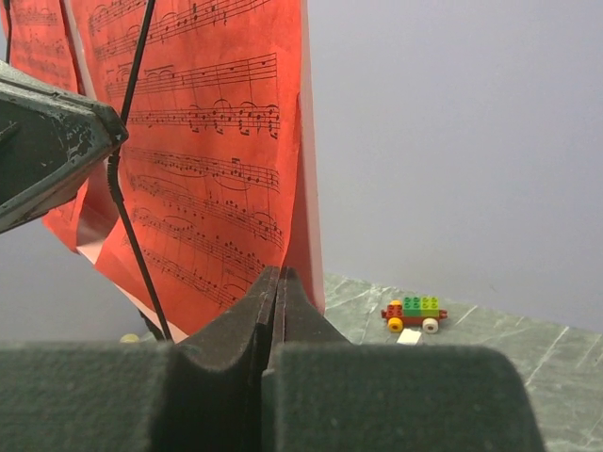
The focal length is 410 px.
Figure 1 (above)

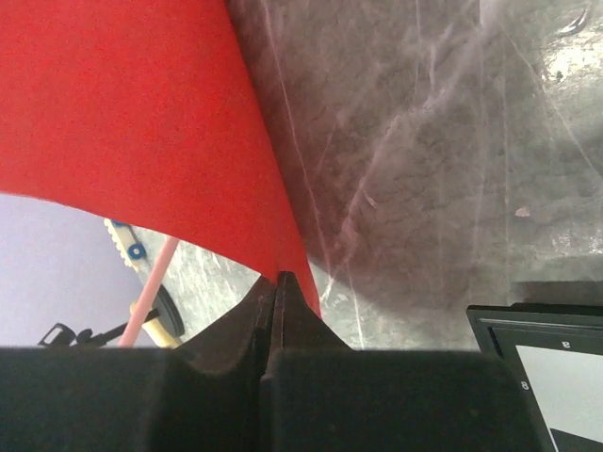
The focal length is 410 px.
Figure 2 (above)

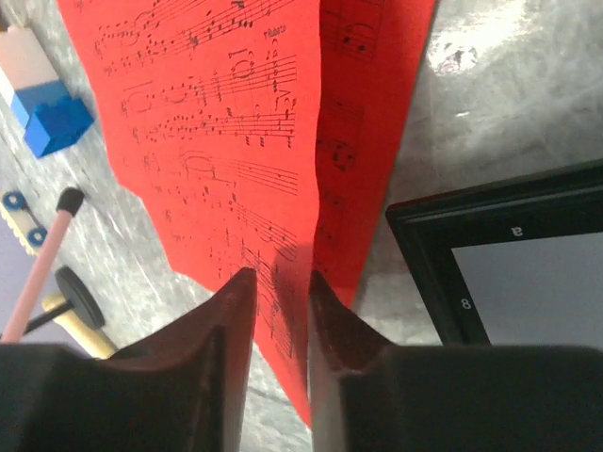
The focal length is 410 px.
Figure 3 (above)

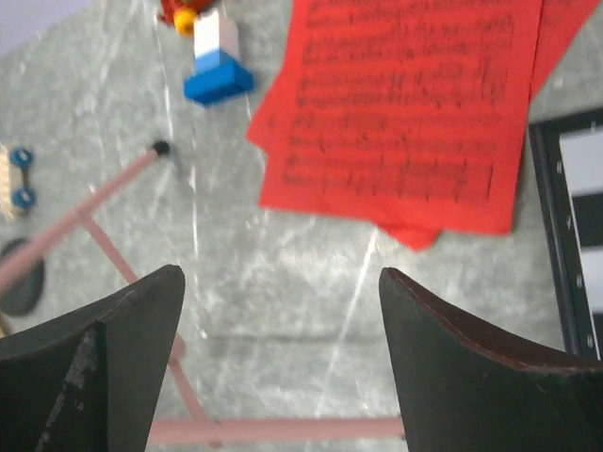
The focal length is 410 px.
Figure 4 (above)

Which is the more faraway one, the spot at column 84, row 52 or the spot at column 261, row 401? The spot at column 84, row 52.
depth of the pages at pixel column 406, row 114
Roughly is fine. 13 inches.
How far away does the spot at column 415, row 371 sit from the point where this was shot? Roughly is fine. 4 inches.
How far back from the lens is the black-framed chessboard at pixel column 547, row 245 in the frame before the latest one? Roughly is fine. 4 inches.
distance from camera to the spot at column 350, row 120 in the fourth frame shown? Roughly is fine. 14 inches.
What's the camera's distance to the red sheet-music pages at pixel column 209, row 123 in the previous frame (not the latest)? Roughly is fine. 7 inches.
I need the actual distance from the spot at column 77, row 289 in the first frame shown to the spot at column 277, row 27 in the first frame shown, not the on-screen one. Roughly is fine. 34 inches.
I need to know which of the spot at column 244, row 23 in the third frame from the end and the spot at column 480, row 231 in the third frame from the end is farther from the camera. The spot at column 244, row 23 in the third frame from the end.
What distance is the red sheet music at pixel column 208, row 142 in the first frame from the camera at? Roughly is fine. 7 inches.
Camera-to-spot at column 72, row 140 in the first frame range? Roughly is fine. 5 inches.
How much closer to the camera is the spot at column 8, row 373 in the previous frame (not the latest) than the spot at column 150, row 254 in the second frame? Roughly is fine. 26 inches.
